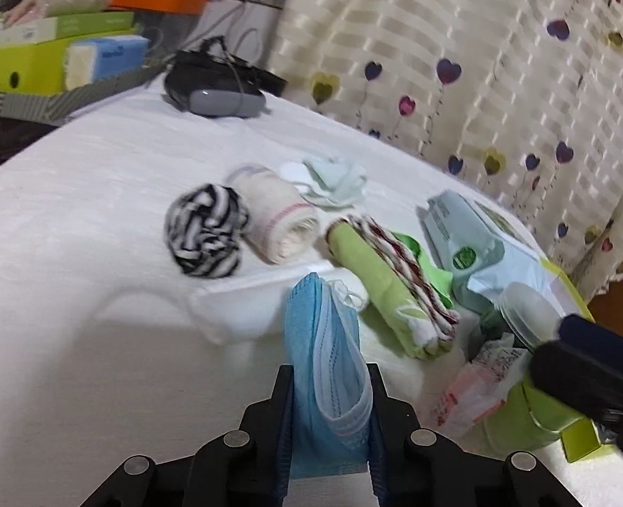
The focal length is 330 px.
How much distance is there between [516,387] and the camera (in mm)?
160

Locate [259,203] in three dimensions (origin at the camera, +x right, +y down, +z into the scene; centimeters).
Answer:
(-3.3, -3.2, 20.8)

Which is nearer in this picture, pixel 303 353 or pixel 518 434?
pixel 303 353

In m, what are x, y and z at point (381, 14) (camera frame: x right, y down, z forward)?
(0.136, -0.499, 0.547)

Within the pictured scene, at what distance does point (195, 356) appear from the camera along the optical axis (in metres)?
0.150

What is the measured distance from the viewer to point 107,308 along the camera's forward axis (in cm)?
15.0

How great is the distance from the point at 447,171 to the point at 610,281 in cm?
73.5

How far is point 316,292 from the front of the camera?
0.436 ft

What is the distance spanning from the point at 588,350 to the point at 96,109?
520mm

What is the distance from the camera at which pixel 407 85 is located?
662 mm

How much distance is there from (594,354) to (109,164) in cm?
36.5

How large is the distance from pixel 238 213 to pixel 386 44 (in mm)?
618

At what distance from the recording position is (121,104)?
13.96 inches

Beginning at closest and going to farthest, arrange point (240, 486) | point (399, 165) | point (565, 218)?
point (240, 486)
point (399, 165)
point (565, 218)

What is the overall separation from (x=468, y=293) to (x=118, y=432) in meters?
0.259

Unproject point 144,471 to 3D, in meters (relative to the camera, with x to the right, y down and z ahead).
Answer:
(-0.041, 0.050, 0.059)

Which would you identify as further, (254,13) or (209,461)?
(254,13)

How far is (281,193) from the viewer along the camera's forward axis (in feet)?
0.695

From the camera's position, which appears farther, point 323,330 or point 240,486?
point 323,330

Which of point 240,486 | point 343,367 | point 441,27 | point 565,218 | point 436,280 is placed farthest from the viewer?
point 565,218

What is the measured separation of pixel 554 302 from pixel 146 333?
0.476m

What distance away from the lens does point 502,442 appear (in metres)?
0.155

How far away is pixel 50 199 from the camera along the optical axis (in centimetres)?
19.0
